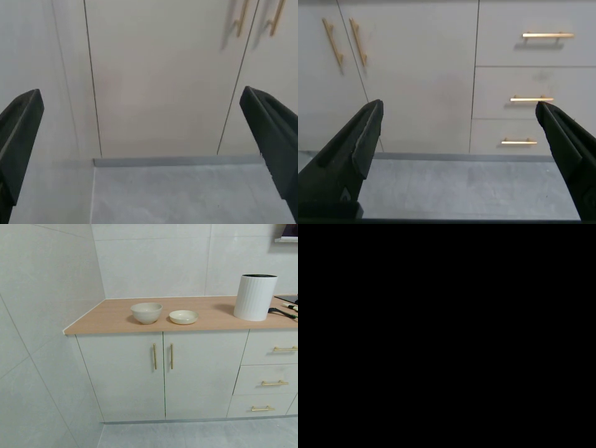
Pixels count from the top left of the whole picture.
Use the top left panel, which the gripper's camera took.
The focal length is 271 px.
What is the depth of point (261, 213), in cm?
85.3
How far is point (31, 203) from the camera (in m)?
0.356
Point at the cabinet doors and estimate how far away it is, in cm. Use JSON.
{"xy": [166, 54], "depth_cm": 67.6}
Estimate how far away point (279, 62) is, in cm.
70.1
